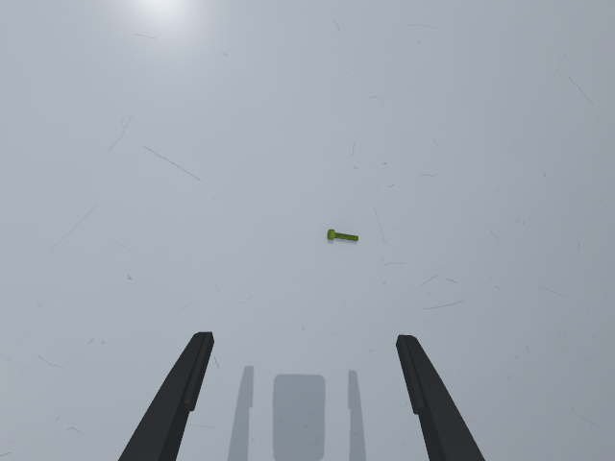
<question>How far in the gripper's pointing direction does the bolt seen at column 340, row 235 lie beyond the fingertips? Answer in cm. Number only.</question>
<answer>10.9</answer>
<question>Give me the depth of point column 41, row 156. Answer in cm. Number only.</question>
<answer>17.1</answer>
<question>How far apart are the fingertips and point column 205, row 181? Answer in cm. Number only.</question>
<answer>12.7</answer>
